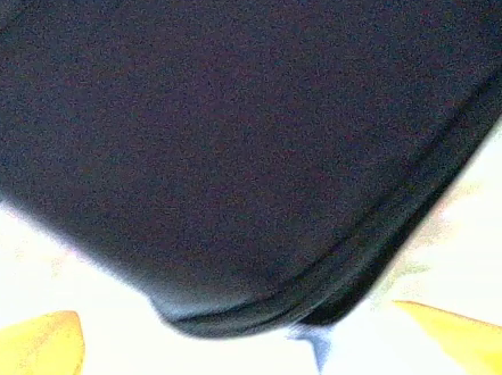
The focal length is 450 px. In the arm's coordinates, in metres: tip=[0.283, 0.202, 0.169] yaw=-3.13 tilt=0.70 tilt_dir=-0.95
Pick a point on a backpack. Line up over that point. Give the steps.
Backpack: pixel (231, 82)
Spot straight below the gripper: (359, 253)
Error right in the image ≈ -0.032 m
Error up in the image ≈ 0.076 m
Image right, in the arm's axes = (cos(yaw), sin(yaw)) = (cos(-3.13), sin(-3.13)) = (-1.000, -0.012)
Image up, in the arm's axes = (-sin(yaw), cos(yaw)) = (0.012, -1.000)
Move = error right · image right + error up · image up = -0.032 · (-1.000, -0.012) + 0.076 · (0.012, -1.000) = (0.033, -0.076) m
New position = tip + move = (0.283, 0.202) + (0.033, -0.076) = (0.316, 0.126) m
Length of the move = √(0.033² + (-0.076)²) = 0.083 m
Lined up to begin with (within 0.02 m)? 0.083 ≥ 0.02, so no
